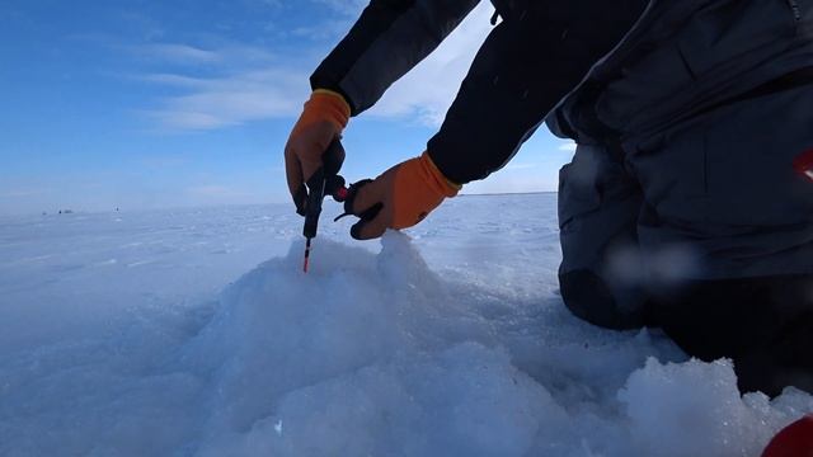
[request] What is the depth value of the orange and black glove near x=313, y=140? Give it in cm.
[reply] 72.6 centimeters
[request] Could you figure out which of the point at x=733, y=139 and the handheld tool is farther away?
[reply] The handheld tool
[request] Range to the point at x=607, y=297? Give it in cm.
[reply] 72.5 centimeters
